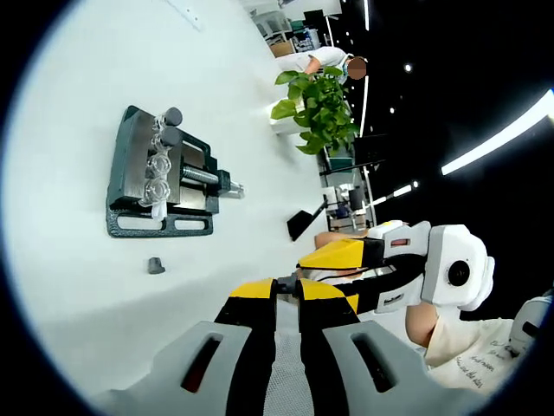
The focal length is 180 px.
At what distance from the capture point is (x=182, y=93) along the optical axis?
211 mm

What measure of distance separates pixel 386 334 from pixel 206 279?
0.23m

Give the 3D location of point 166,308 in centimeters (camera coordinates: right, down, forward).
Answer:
(-12.6, 11.4, 14.2)

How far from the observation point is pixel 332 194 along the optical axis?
494.7cm

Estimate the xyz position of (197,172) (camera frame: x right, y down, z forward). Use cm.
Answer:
(-9.7, -3.3, 18.9)

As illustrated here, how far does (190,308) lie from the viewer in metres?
0.17

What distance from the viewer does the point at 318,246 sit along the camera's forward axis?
955 mm

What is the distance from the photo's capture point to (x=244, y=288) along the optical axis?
91 mm

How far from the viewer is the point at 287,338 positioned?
0.871 feet

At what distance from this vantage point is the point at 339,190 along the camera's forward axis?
5.22 meters

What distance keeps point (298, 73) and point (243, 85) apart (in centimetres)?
19.9

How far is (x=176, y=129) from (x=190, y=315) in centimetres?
20.4

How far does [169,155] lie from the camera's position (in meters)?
0.14

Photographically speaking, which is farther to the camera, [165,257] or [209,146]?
[209,146]

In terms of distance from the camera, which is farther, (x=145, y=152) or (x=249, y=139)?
(x=249, y=139)

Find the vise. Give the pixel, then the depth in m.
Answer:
[133, 159], 0.106 m

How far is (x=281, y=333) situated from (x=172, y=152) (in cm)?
33.5

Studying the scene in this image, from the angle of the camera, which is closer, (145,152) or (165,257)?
(145,152)
